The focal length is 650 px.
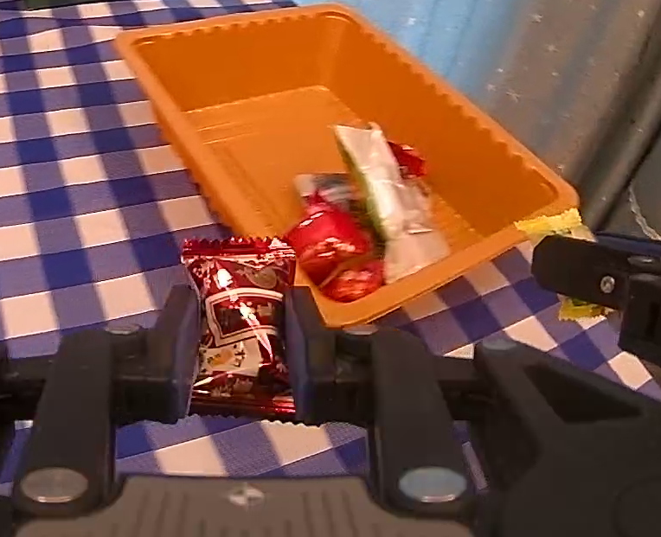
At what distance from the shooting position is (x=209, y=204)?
0.408 m

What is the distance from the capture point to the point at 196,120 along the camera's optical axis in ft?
1.507

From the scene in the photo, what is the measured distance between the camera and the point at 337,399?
102 mm

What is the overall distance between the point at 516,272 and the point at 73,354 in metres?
0.380

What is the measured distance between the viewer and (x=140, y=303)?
1.135 feet

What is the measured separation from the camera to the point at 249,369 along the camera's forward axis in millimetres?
143

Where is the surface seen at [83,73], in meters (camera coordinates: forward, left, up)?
(0.463, 0.193, 0.150)

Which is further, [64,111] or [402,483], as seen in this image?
[64,111]

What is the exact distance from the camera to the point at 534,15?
1129 millimetres

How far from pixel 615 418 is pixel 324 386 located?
4.5 centimetres

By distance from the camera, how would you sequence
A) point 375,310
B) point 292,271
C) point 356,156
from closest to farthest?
point 292,271, point 375,310, point 356,156

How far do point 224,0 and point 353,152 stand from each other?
303mm

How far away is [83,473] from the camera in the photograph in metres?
0.064

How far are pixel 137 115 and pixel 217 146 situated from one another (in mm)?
66

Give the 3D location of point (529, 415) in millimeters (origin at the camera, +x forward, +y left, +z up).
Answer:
(81, -26, -20)

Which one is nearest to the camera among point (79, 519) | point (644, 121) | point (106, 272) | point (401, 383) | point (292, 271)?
point (79, 519)

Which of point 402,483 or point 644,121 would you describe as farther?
point 644,121

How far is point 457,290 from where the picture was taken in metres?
0.408

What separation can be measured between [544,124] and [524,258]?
3.046 ft

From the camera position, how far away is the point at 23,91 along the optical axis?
16.93 inches

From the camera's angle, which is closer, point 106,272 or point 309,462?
point 309,462

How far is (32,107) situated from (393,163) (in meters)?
0.261

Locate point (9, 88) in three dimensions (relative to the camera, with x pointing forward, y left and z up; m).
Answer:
(0.429, 0.240, 0.130)
